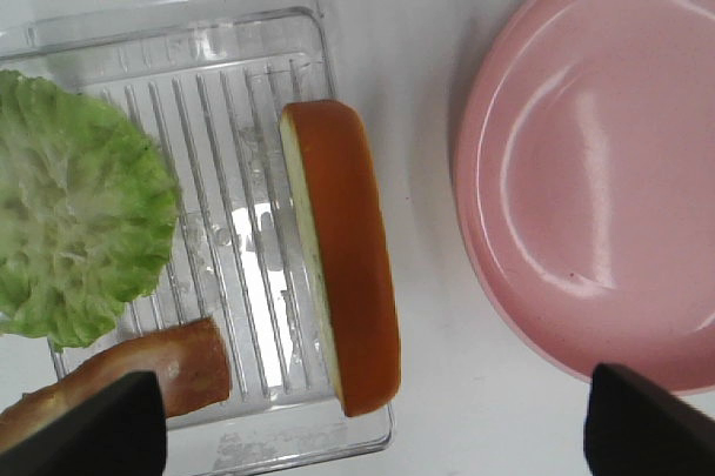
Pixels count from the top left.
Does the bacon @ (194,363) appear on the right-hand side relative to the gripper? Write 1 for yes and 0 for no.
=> 0
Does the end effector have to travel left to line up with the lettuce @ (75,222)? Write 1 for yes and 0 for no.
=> 1
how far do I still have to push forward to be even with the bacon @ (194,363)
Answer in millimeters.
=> 148
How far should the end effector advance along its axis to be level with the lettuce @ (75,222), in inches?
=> 5.7
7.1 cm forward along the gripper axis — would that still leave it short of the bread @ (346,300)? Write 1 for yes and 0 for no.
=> 0
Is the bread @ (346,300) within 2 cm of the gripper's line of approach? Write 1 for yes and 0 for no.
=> 1
